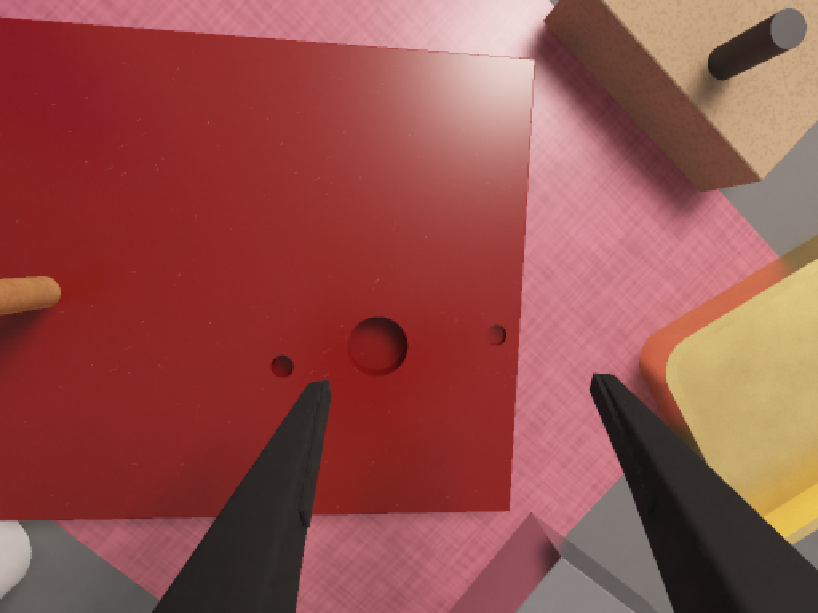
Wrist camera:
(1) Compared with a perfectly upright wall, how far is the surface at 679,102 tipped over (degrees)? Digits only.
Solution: 1
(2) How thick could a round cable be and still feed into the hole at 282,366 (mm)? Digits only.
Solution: 9
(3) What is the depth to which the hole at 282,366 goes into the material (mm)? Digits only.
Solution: 9
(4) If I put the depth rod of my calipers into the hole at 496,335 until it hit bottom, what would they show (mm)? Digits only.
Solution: 4
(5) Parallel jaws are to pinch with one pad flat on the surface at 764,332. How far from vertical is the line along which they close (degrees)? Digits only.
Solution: 0
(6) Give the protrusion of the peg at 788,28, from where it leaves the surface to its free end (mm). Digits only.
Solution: 28
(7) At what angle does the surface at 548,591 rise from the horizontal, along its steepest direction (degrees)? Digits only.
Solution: 1
